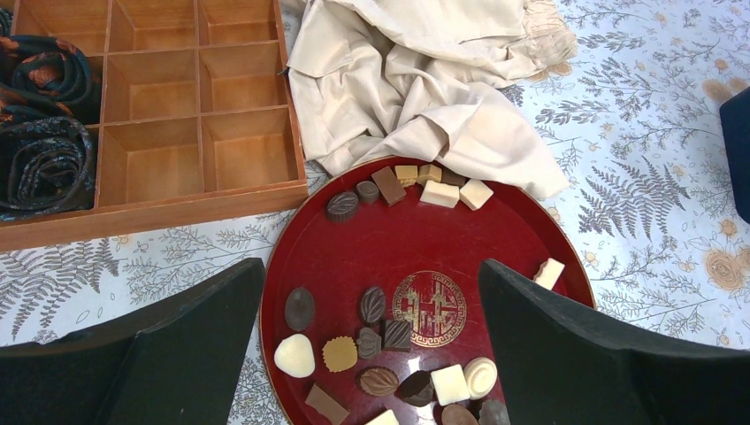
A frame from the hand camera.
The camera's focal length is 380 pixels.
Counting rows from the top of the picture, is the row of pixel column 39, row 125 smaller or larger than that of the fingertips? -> smaller
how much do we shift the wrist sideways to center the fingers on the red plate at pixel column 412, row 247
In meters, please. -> right: 0.036 meters
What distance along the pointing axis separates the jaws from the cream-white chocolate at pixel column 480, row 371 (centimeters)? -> approximately 2.6 centimeters
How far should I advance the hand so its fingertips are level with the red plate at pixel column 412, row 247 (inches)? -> approximately 5.3 inches
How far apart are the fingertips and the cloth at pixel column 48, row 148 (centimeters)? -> approximately 34.2 centimeters
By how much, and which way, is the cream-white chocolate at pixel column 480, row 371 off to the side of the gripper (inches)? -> right: 3.6 inches
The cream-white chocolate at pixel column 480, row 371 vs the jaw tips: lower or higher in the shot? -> lower
